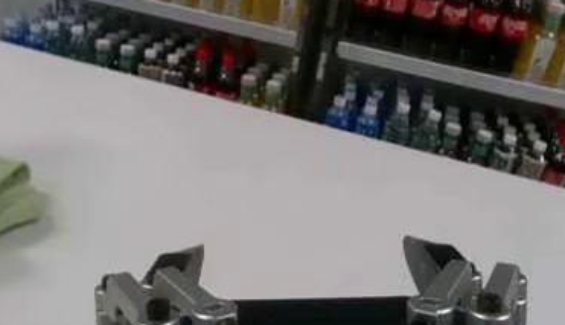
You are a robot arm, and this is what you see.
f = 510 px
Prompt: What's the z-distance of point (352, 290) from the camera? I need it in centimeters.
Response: 35.7

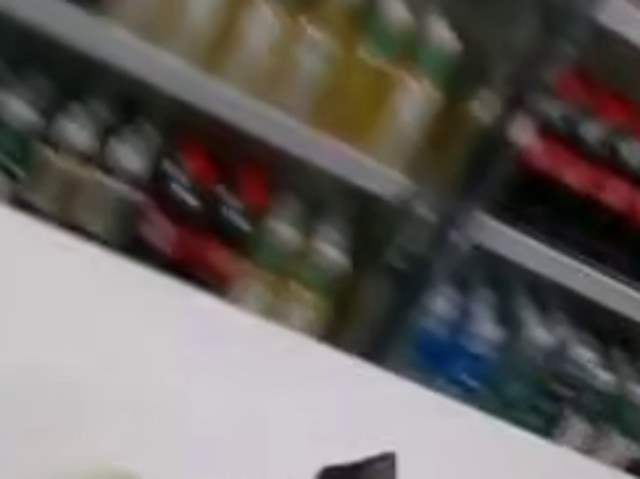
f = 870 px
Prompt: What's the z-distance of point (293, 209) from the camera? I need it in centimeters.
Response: 134.6

